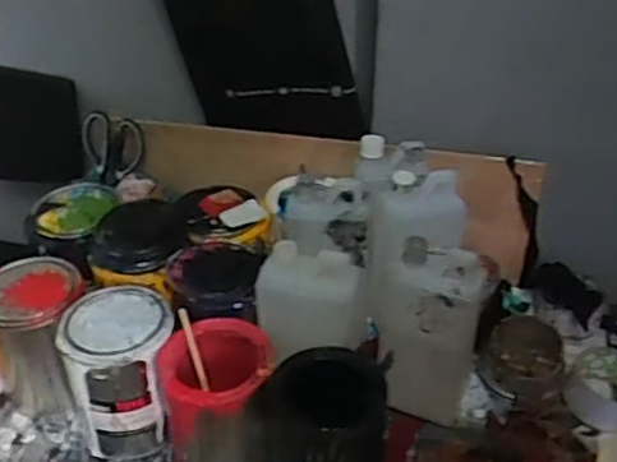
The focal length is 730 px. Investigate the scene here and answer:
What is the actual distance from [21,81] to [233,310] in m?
0.563

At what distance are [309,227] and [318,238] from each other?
16 mm

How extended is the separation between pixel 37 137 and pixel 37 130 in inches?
0.43

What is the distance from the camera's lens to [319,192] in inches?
32.15

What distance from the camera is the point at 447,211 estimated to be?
824 millimetres

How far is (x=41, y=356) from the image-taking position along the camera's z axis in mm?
774

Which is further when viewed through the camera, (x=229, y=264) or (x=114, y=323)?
(x=229, y=264)

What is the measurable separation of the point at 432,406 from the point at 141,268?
355mm

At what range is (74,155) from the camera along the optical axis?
3.787ft

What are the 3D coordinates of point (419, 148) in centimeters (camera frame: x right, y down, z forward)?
(13.4, -9.9, 87.1)

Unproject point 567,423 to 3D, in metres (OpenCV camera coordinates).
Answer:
(0.282, 0.209, 0.778)

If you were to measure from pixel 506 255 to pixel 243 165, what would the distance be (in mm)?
380

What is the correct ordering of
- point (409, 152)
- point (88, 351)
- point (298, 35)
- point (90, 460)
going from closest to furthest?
point (88, 351) → point (90, 460) → point (409, 152) → point (298, 35)

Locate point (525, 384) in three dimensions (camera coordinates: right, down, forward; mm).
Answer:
(243, 172, 803)

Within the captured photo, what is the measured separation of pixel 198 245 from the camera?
0.822 meters

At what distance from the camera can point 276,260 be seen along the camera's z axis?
0.694m

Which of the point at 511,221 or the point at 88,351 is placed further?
the point at 511,221

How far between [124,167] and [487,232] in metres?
0.488

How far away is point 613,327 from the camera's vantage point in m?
0.907

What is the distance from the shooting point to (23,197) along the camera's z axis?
1.201 m

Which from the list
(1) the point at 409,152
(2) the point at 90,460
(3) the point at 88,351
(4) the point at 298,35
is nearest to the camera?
(3) the point at 88,351

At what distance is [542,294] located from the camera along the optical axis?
919 mm

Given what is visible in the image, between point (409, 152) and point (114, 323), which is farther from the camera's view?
point (409, 152)
